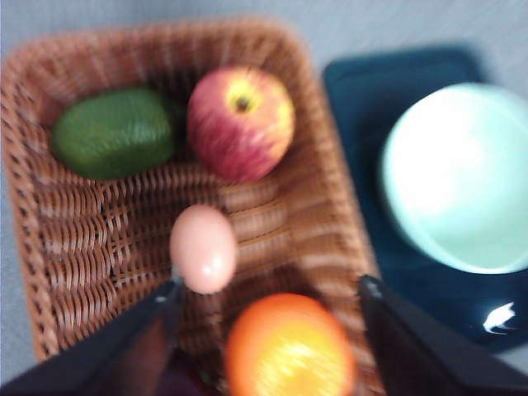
If the column index for the round orange fruit @ (x=289, y=348) were accidentally copied from the green fruit @ (x=116, y=134), would it be too small or too large, with columns numbered left to right?
too small
After a horizontal mirror of the image, is the green fruit @ (x=116, y=134) found to the left or right of the egg @ (x=204, y=249)?
right
